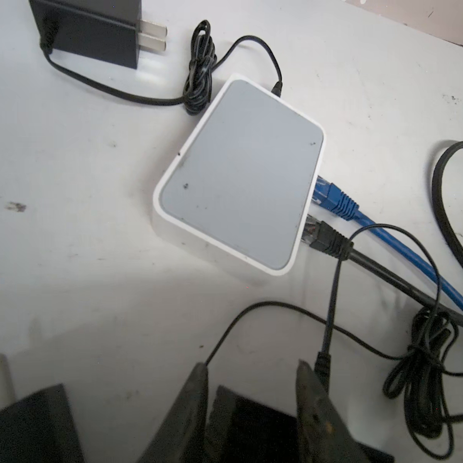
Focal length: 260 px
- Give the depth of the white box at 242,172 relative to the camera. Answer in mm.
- 131 mm
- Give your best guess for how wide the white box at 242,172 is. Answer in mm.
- 69 mm
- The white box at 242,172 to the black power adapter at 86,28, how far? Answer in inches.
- 4.4 in
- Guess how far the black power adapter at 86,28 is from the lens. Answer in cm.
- 13.9 cm
